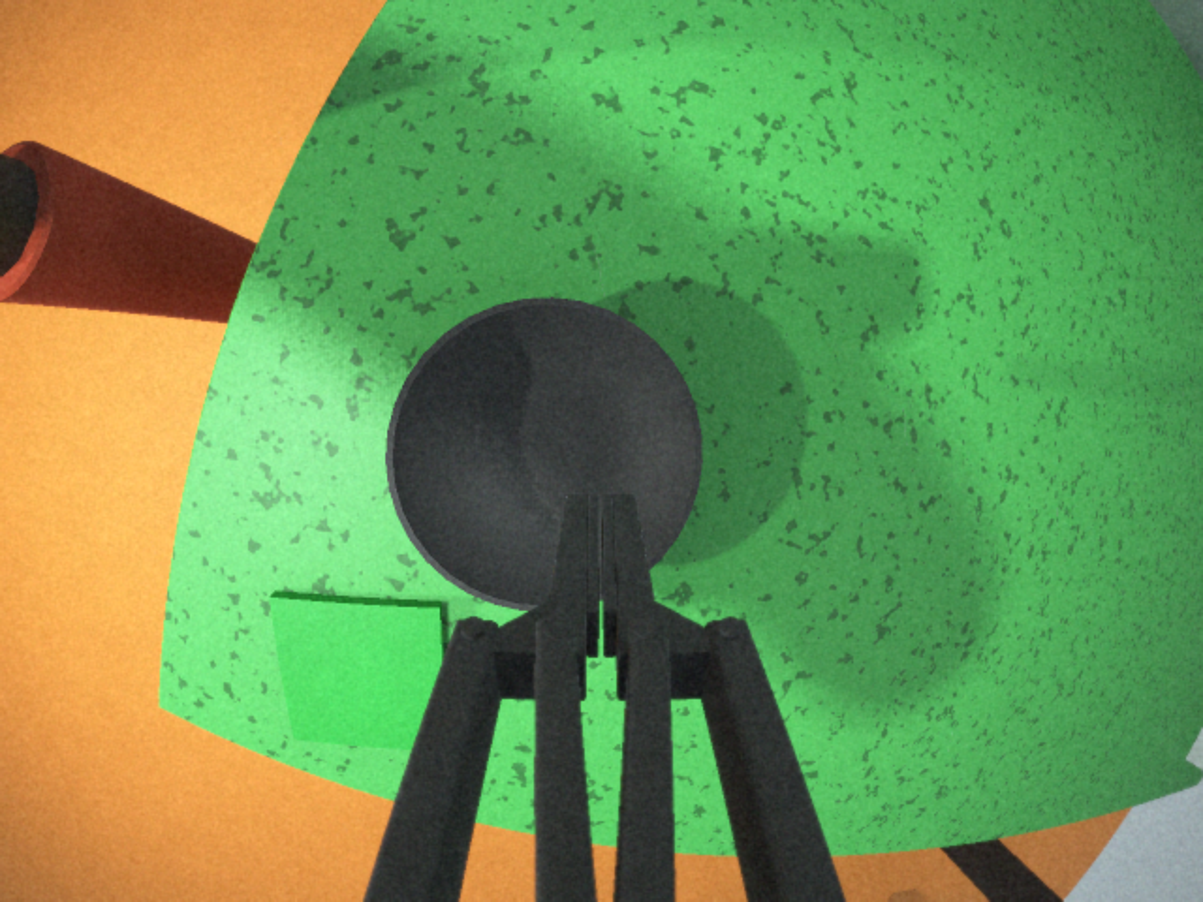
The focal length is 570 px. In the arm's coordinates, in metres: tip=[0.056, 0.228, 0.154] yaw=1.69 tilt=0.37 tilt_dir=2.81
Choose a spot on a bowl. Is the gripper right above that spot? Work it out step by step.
Bowl: at (538, 440)
Spot straight below the gripper: (556, 449)
Error right in the picture: about -0.008 m
Error up in the picture: about 0.004 m
Picture right, in the arm's axes = (cos(yaw), sin(yaw)) = (cos(1.69), sin(1.69)) = (-0.119, 0.993)
Picture up, in the arm's axes = (-sin(yaw), cos(yaw)) = (-0.993, -0.119)
Move = error right * picture right + error up * picture up = -0.008 * (-0.119, 0.993) + 0.004 * (-0.993, -0.119) = (-0.003, -0.008) m
New position = tip + move = (0.056, 0.228) + (-0.003, -0.008) = (0.053, 0.220) m
Distance to move = sqrt((-0.003)^2 + (-0.008)^2) = 0.009 m
Lined up (within 0.02 m)? 0.009 < 0.02, so yes
